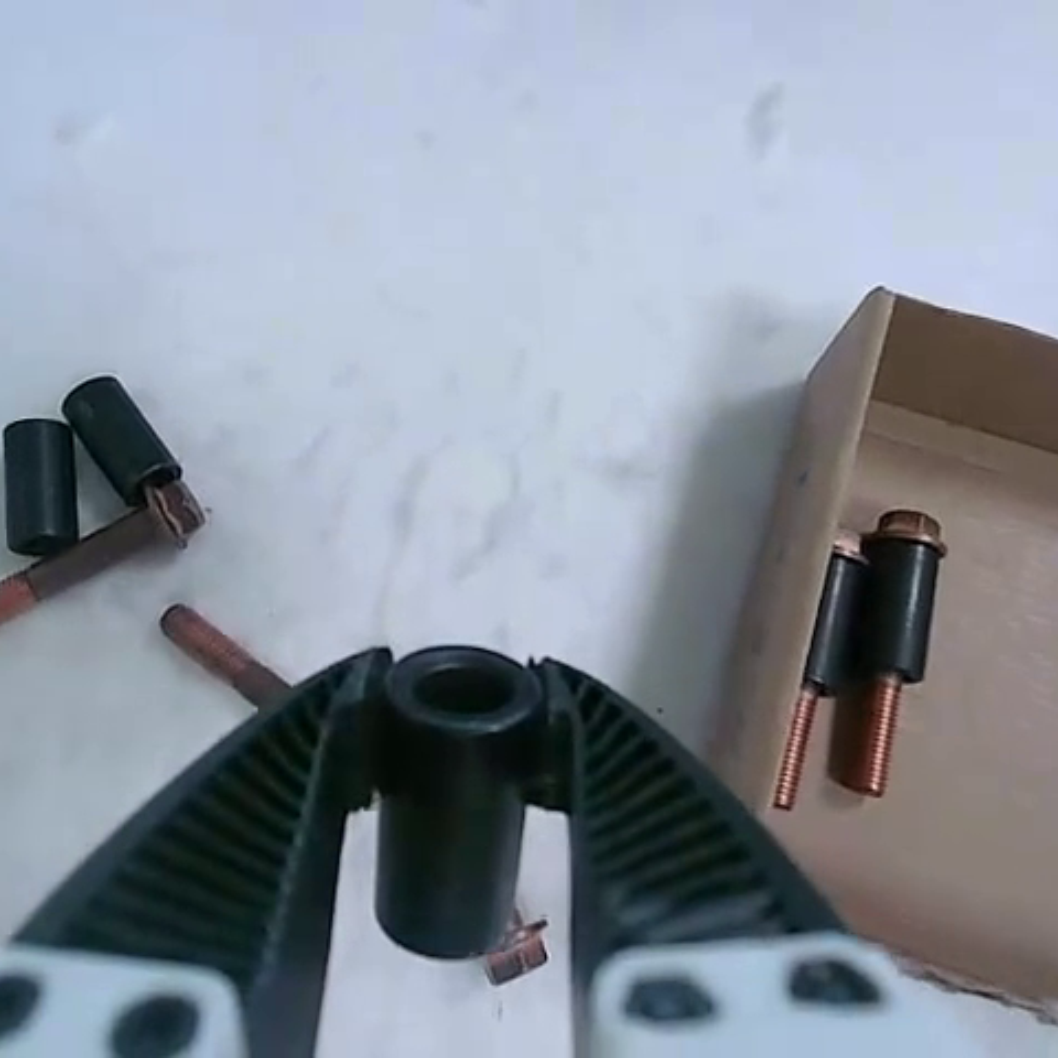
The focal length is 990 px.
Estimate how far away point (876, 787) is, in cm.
24.4
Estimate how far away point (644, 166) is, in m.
0.311
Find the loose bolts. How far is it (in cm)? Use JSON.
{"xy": [54, 580], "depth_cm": 26.1}
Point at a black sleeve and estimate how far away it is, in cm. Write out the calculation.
Location: (455, 849)
Opposite edges: (427, 954), (475, 649)
Size in pixels = sqrt((475 - 427)**2 + (954 - 649)**2) = 309 px
Actual size ~ 4.1 cm
Distance = focal length * actual size / size in pixels = 990 * 4.1 / 309 = 13.1 cm
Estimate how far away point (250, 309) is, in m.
0.293
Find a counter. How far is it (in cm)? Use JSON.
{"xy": [426, 223], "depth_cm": 30.3}
